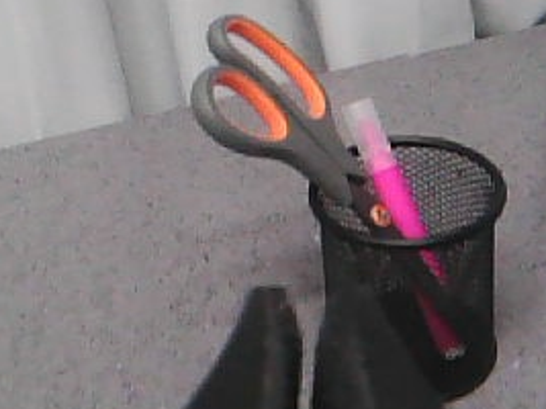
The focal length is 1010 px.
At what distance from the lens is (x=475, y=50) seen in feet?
2.523

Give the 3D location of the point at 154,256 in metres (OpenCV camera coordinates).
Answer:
(-0.068, 0.029, 0.589)

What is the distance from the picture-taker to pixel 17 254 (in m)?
0.602

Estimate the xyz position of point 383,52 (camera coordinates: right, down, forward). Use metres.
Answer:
(0.085, -0.117, 0.765)

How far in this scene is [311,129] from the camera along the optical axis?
45.6 centimetres

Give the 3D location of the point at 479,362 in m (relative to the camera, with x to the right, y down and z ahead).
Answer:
(0.096, 0.072, 0.477)

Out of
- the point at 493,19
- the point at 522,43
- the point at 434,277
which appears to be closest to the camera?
the point at 434,277

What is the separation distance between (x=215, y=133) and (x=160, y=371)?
14.5 centimetres

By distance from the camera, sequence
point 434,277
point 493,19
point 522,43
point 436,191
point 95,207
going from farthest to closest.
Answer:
point 493,19, point 522,43, point 95,207, point 436,191, point 434,277

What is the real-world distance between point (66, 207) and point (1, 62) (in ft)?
0.374

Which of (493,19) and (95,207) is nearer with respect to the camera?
(95,207)

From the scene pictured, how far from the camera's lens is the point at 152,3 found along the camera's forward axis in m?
0.697

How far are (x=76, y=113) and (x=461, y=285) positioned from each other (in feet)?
1.156

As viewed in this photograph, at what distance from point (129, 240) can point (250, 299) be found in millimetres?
503

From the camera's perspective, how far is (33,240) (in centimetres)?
61.2

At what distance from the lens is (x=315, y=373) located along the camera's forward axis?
10.4 centimetres

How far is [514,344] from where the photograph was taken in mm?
502

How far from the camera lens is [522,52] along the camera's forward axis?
2.490ft

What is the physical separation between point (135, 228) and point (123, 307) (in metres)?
0.071

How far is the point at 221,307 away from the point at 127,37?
0.821 ft

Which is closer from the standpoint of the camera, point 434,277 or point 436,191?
point 434,277

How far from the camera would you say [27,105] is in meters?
0.689
